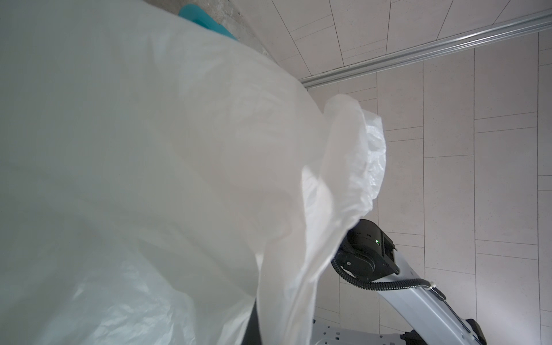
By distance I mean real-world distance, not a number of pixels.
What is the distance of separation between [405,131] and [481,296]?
549mm

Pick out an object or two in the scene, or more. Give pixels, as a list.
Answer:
- bag (149, 149)

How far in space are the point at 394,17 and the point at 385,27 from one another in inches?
1.24

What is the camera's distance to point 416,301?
280 mm

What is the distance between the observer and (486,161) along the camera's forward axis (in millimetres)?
602

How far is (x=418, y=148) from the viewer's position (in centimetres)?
67.3

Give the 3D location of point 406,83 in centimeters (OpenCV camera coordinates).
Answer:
(48.7, -32.0, 67.8)

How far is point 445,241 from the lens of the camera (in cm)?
64.6

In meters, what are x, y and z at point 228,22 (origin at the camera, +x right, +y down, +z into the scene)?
(-0.091, -0.336, 0.436)

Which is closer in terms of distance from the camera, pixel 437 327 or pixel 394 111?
pixel 437 327

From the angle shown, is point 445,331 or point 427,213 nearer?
point 445,331

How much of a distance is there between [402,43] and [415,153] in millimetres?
338

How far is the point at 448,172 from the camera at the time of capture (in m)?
0.640

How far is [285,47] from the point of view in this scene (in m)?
0.624

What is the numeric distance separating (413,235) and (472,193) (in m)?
0.210

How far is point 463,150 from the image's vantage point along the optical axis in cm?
62.4

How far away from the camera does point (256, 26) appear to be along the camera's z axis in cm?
54.2
